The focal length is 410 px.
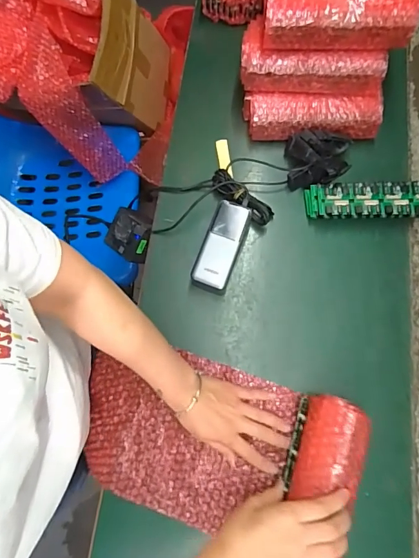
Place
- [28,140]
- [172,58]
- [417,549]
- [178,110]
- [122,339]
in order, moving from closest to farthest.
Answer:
1. [122,339]
2. [417,549]
3. [178,110]
4. [28,140]
5. [172,58]

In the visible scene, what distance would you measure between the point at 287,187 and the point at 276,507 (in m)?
0.436

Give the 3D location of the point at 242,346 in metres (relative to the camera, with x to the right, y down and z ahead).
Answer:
(0.047, 0.095, 0.611)

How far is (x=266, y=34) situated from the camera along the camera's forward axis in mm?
535

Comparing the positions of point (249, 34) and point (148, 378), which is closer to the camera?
point (148, 378)

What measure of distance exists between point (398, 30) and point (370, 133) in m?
0.156

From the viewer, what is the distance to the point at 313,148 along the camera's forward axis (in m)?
0.602

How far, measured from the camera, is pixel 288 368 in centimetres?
61.8

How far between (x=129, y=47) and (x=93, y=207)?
385 millimetres

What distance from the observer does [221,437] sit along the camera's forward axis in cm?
54.8

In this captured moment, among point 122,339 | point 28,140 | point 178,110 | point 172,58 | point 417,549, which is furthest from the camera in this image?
point 172,58

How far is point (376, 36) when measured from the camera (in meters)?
0.532

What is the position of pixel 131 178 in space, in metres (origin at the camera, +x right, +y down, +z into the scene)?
(-0.199, -0.257, 1.005)

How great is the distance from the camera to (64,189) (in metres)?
1.002

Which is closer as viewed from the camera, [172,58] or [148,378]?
[148,378]

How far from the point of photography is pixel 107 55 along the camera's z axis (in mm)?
805

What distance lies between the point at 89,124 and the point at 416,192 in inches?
25.11

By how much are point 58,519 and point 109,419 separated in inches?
33.48

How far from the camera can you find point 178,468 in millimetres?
574

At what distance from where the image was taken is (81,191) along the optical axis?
1003mm

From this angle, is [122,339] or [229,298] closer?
[122,339]

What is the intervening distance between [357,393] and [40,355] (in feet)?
1.476

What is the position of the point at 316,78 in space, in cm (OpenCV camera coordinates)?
(15.9, -29.9, 58.2)
